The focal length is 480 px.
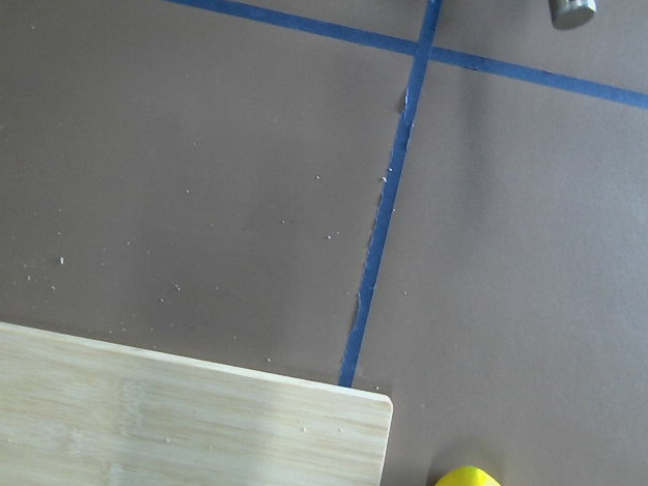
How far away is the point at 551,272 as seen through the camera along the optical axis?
335 millimetres

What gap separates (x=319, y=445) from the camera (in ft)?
1.044

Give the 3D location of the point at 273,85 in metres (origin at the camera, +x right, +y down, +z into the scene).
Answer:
(-0.036, -0.112, 0.340)

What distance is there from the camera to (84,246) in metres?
0.338

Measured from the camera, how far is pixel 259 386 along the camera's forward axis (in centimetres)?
31.9

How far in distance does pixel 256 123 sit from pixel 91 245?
0.474 ft

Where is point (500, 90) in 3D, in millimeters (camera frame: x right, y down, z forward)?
(124, -108, 338)

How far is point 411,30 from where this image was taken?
13.37 inches

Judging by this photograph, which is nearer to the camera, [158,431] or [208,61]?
[158,431]

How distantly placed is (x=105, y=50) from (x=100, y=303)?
18.0cm

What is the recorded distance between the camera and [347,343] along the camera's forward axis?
334 mm

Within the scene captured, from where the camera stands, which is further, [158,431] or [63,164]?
[63,164]

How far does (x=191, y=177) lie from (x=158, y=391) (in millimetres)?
147

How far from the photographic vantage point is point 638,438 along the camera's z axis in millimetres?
331

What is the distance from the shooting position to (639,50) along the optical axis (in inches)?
13.33

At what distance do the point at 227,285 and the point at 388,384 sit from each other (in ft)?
0.432

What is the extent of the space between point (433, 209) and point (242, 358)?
16.9 centimetres

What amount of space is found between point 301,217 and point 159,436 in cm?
17.4

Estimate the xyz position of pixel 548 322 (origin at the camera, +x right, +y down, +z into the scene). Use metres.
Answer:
(0.156, 0.056, 0.334)

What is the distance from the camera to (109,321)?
13.21 inches
